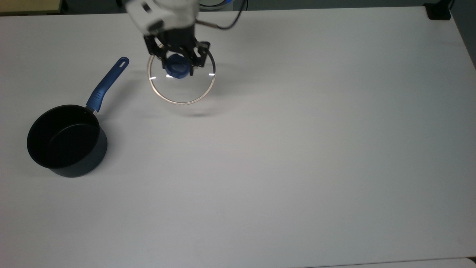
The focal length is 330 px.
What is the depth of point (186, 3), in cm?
58.1
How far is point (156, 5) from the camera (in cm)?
58.7
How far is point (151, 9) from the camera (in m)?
0.586
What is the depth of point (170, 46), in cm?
70.3
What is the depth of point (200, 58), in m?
0.730
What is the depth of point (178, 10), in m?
0.586
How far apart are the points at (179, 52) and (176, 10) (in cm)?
14.9
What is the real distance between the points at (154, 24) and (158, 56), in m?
0.162
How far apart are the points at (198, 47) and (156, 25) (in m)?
0.131
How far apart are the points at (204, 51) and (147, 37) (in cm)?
12.3
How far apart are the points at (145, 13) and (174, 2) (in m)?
0.058
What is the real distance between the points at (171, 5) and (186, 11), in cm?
2.9
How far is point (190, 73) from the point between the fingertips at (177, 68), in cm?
3.6
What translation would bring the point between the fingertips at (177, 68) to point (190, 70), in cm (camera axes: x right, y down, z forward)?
3.4, 0.8, -2.1
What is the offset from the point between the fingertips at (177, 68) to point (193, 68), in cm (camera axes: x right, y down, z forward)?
4.2, 0.4, -2.4
